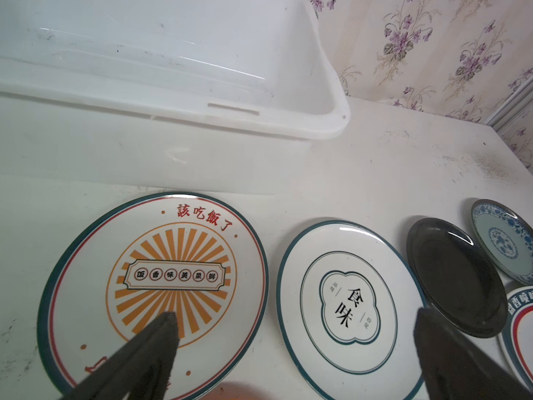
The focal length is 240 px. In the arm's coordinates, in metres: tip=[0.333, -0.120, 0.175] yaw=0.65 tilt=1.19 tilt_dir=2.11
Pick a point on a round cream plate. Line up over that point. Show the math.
Round cream plate: at (170, 253)
Going straight down, the gripper lands at: (243, 372)
Offset right in the picture ≈ -0.086 m
Offset up in the picture ≈ 0.090 m
Picture right, in the arm's axes = (cos(yaw), sin(yaw)) = (cos(0.65), sin(0.65)) = (0.796, 0.605)
Picture up, in the arm's axes = (-sin(yaw), cos(yaw)) = (-0.605, 0.796)
Move = offset right × picture right + offset up × picture up = -0.086 × (0.796, 0.605) + 0.090 × (-0.605, 0.796) = (-0.123, 0.020) m
Target = tip + move = (0.333, -0.120) + (-0.123, 0.020) = (0.210, -0.100) m
Distance to move = √((-0.123)² + 0.020²) = 0.125 m
Lined up already (within 0.02 m)? 0.125 ≥ 0.02, so no
